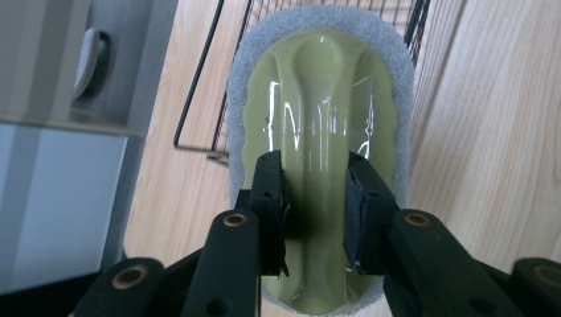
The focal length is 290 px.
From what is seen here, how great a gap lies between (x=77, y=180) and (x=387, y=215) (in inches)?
62.31

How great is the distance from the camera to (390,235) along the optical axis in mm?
72

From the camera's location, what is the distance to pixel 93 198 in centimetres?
139.6

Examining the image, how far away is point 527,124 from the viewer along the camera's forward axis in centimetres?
21.5

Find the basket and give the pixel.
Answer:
[199, 99]

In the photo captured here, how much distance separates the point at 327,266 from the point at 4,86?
1492 millimetres

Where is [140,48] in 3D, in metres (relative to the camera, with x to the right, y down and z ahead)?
(-0.783, -0.620, 1.598)

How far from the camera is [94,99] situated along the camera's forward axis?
183.2 centimetres

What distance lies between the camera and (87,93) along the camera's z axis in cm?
187.7

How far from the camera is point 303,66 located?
0.089 metres

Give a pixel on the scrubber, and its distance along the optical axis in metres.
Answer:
(323, 85), 0.087 metres

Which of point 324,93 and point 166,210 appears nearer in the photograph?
point 324,93

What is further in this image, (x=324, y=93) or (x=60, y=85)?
(x=60, y=85)

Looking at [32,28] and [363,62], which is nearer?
[363,62]

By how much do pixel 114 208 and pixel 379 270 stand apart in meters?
1.660

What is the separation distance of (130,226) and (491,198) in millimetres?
495

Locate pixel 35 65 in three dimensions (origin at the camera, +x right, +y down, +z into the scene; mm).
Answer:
(-985, -375, 1142)

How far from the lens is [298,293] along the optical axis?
9.2 centimetres

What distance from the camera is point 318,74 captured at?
88 millimetres
